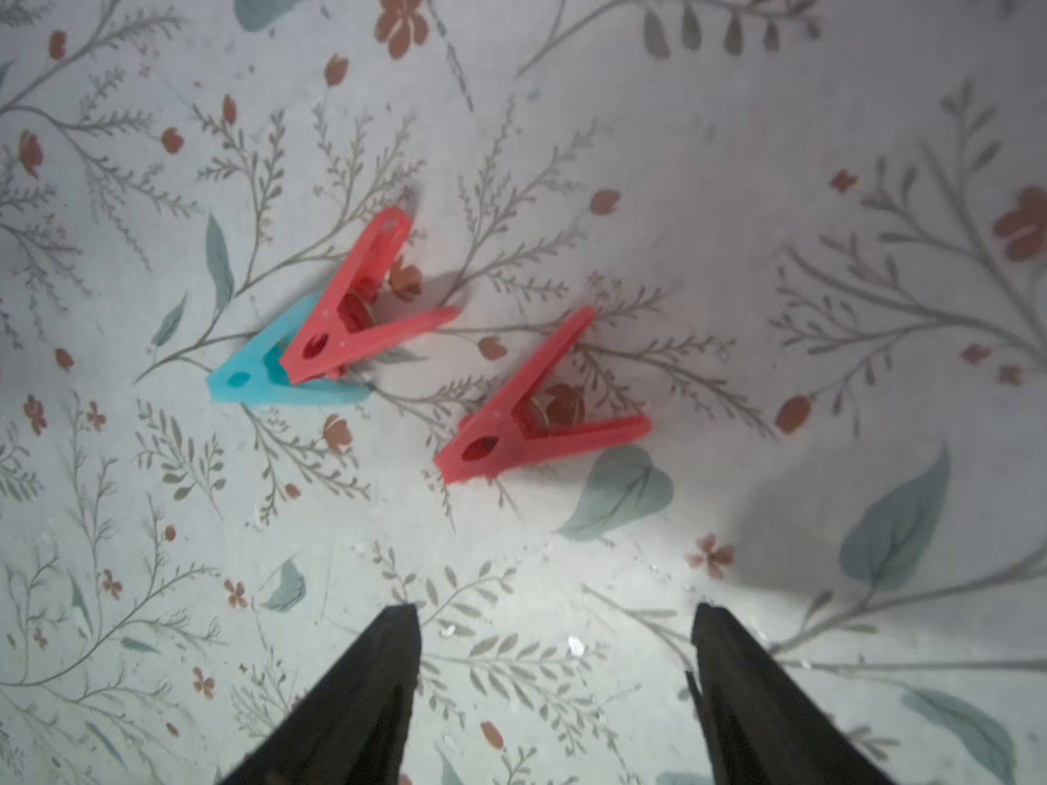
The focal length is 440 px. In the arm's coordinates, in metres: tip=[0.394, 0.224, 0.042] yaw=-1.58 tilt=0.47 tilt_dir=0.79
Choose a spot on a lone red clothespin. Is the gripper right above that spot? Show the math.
Lone red clothespin: pixel (529, 422)
Where the gripper would land: (588, 571)
Error right in the image: about -0.014 m
Error up in the image: about 0.040 m
Image right, in the arm's axes = (cos(yaw), sin(yaw)) = (cos(-1.58), sin(-1.58)) = (-0.009, -1.000)
Image up, in the arm's axes = (-sin(yaw), cos(yaw)) = (1.000, -0.009)
Move = error right * image right + error up * image up = -0.014 * (-0.009, -1.000) + 0.040 * (1.000, -0.009) = (0.040, 0.014) m
Goal = tip + move = (0.394, 0.224) + (0.040, 0.014) = (0.434, 0.238) m
Length of the move = sqrt(0.040^2 + 0.014^2) = 0.042 m
Lined up (within 0.02 m)? 0.042 >= 0.02, so no
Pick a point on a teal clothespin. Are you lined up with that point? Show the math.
Teal clothespin: pixel (249, 381)
Where the gripper would land: (588, 571)
Error right in the image: about -0.102 m
Error up in the image: about 0.046 m
Image right, in the arm's axes = (cos(yaw), sin(yaw)) = (cos(-1.58), sin(-1.58)) = (-0.009, -1.000)
Image up, in the arm's axes = (-sin(yaw), cos(yaw)) = (1.000, -0.009)
Move = error right * image right + error up * image up = -0.102 * (-0.009, -1.000) + 0.046 * (1.000, -0.009) = (0.047, 0.102) m
Goal = tip + move = (0.394, 0.224) + (0.047, 0.102) = (0.441, 0.326) m
Length of the move = sqrt(0.047^2 + 0.102^2) = 0.112 m
Lined up (within 0.02 m)? 0.112 >= 0.02, so no
